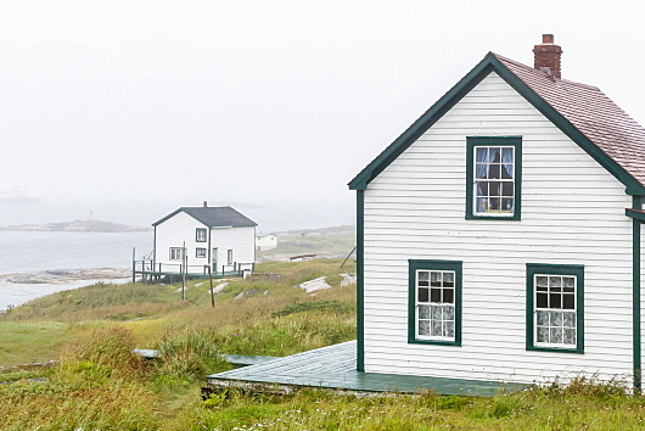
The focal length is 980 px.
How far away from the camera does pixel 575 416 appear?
57.2 feet

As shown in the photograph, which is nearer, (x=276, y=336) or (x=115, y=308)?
(x=276, y=336)

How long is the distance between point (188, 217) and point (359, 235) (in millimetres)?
55634

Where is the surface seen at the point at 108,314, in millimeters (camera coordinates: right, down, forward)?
(-11484, 5308, 53435)

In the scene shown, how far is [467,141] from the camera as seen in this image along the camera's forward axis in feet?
71.4

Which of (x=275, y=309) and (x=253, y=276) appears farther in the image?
(x=253, y=276)

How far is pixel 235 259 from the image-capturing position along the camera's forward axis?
77.9m

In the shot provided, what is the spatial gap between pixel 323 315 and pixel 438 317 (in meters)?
13.2

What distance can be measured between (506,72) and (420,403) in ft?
24.0

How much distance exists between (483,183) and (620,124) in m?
5.07

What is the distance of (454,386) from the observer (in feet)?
68.2

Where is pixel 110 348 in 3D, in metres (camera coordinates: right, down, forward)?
(-5.22, 3.26, 24.49)

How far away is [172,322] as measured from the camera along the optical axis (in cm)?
3819

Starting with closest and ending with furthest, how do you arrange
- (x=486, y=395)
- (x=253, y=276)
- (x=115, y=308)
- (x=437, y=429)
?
(x=437, y=429) → (x=486, y=395) → (x=115, y=308) → (x=253, y=276)

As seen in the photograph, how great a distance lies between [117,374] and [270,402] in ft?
14.4

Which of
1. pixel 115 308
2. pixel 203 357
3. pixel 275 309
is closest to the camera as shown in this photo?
pixel 203 357

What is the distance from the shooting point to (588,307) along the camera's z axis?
812 inches

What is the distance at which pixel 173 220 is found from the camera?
3060 inches

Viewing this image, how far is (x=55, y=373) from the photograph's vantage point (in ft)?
77.9

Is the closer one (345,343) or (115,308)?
(345,343)

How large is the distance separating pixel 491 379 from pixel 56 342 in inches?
740

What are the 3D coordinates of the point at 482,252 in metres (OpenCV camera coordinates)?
(3.52, 0.81, 21.55)

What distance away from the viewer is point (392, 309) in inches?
882
